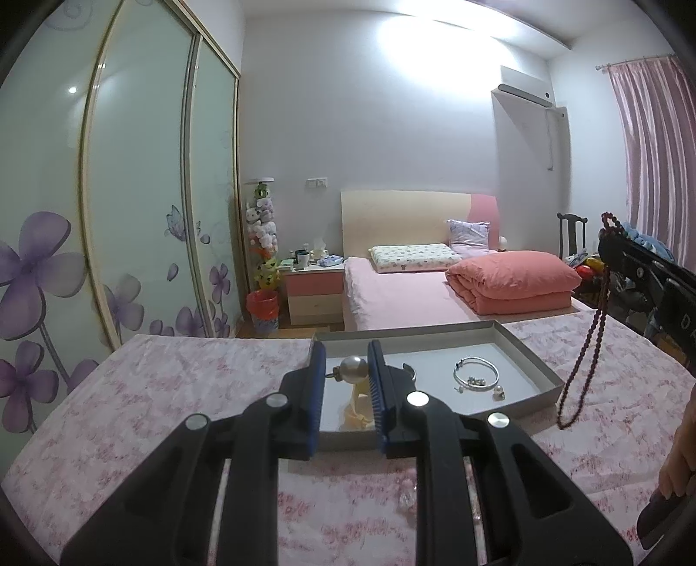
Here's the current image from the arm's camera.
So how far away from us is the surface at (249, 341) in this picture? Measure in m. It's about 0.460 metres away.
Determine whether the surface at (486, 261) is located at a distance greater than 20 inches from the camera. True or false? true
